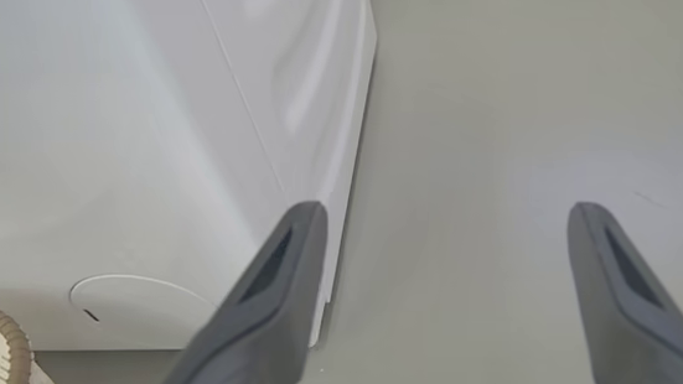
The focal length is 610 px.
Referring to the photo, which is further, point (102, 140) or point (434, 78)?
point (434, 78)

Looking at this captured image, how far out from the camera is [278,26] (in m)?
0.380

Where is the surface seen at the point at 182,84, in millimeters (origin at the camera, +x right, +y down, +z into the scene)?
(-68, -47, 273)

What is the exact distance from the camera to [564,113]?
0.592m

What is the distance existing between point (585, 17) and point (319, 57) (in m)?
0.395

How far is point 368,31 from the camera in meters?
0.651

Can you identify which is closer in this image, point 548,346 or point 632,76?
point 548,346

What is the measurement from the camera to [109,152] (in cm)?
31.0

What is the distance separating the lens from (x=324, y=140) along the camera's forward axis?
1.570 ft

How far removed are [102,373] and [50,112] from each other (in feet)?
0.891

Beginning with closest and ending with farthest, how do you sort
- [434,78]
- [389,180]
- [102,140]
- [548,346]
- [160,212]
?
[102,140] → [160,212] → [548,346] → [389,180] → [434,78]

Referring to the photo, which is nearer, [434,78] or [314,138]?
[314,138]

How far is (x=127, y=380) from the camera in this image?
491 millimetres

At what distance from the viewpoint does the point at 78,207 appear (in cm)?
35.0

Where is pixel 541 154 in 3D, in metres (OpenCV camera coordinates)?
(0.188, -0.035, 0.562)

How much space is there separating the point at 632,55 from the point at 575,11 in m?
0.109

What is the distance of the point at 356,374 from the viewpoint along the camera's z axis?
1.514 feet

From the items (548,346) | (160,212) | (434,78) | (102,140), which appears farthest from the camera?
(434,78)

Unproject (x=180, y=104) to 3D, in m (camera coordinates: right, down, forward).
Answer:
(-0.070, -0.039, 0.278)

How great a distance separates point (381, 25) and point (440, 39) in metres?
0.086

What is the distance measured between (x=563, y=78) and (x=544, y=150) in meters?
0.111

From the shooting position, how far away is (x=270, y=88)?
1.208ft

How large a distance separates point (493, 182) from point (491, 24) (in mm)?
259
